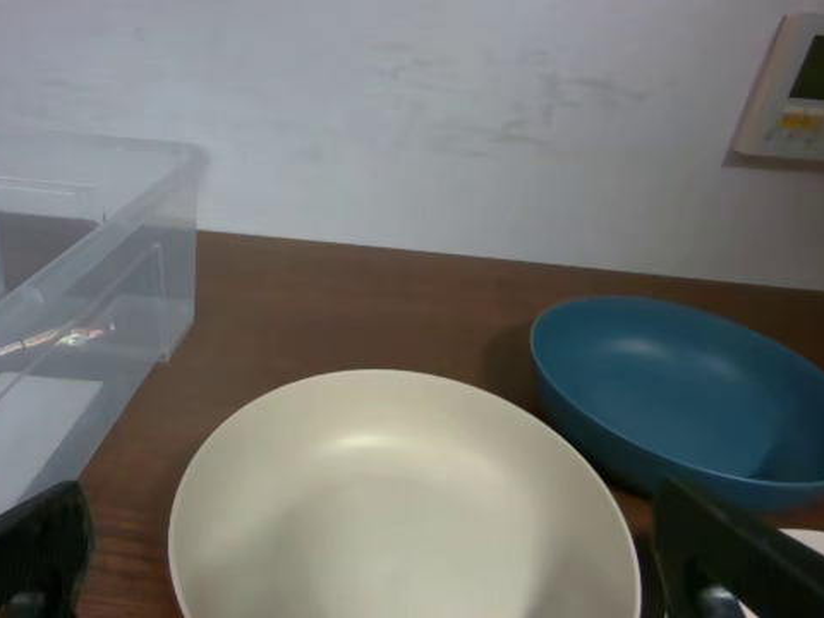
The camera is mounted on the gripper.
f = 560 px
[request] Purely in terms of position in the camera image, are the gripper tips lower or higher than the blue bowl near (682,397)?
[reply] lower
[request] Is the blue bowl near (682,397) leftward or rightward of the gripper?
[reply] right
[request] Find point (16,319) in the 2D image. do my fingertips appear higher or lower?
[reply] lower
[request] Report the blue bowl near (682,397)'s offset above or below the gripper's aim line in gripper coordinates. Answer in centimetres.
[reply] 16.4 down
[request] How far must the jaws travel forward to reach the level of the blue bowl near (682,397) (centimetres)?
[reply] 28.1
